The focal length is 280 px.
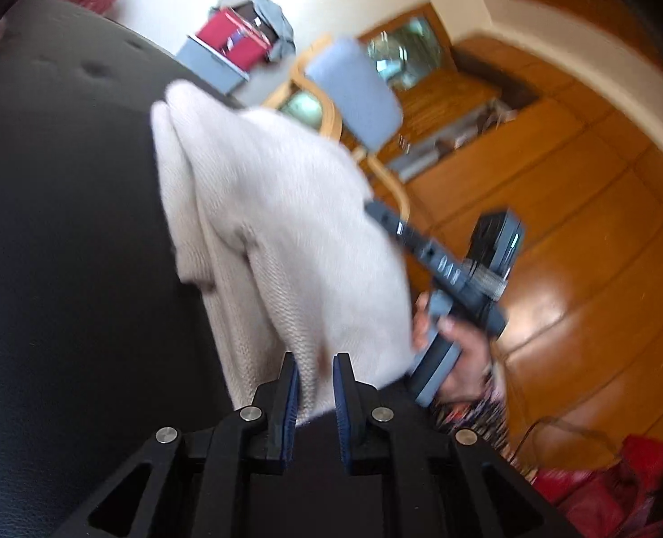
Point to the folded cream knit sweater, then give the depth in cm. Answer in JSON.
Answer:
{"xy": [279, 225], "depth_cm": 15.7}

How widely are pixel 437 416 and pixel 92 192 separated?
365 mm

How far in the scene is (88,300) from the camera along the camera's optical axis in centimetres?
7.1

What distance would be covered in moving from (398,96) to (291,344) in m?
3.117

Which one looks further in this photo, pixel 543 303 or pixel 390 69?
pixel 390 69

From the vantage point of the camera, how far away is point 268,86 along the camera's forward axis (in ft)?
6.547

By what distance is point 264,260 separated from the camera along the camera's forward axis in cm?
12.7

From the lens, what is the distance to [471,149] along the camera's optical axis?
58.86 inches

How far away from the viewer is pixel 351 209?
0.228 meters

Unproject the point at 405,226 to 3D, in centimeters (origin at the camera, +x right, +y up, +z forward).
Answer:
(6.6, 3.8, 23.8)

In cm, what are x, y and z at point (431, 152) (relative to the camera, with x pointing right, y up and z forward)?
(90.2, 105.4, 222.5)

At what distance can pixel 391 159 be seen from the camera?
7.360 ft

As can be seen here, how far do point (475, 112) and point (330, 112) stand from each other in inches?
83.53

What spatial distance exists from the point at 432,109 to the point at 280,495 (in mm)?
2766

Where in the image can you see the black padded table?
(54, 243)

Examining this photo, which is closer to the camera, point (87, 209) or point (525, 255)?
point (87, 209)

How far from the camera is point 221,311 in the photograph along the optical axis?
0.118 m

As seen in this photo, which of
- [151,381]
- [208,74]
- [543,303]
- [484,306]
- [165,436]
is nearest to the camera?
[165,436]

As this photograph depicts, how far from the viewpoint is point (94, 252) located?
8.2 centimetres
